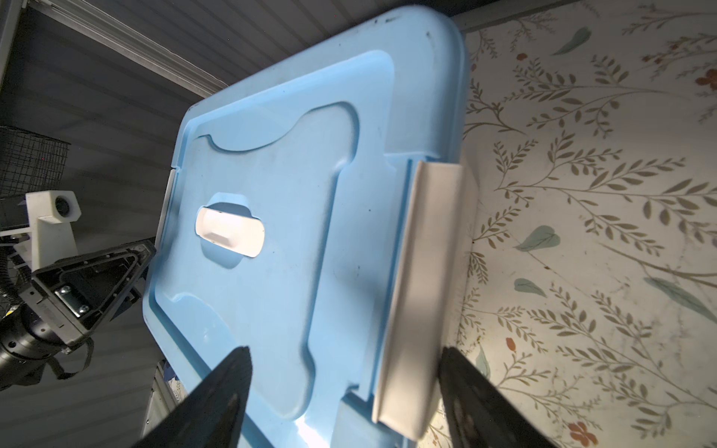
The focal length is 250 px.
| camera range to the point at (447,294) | 0.088 metres |
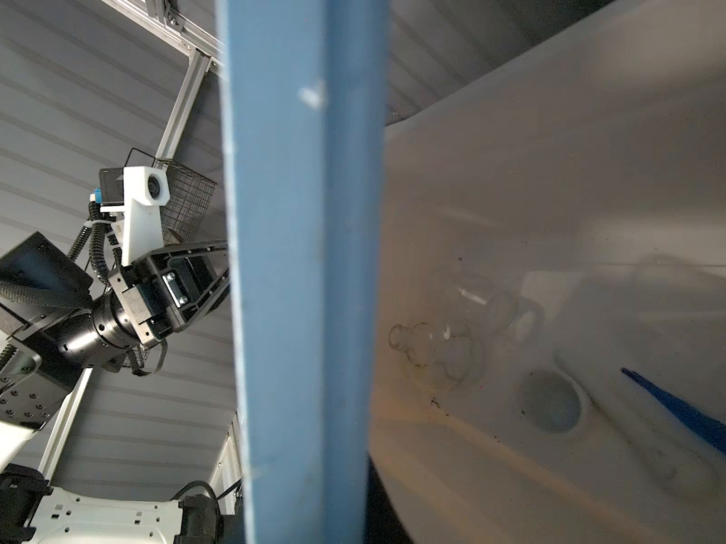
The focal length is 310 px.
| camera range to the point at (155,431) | 0.696 metres |
